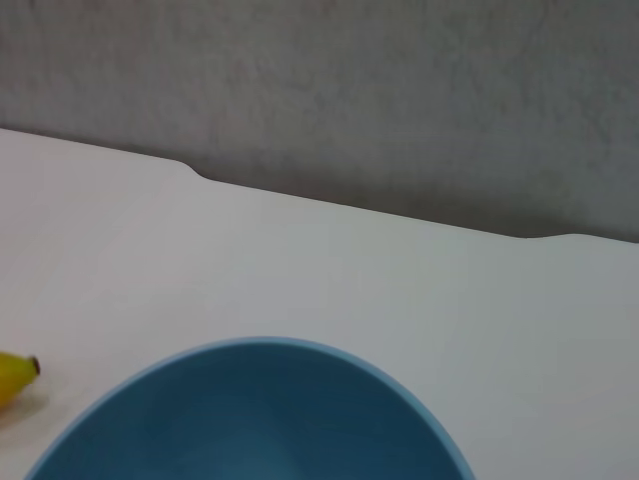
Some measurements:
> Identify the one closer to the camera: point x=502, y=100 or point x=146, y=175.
point x=502, y=100
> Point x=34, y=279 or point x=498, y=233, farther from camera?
point x=498, y=233
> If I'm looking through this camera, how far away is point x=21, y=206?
about 0.578 m
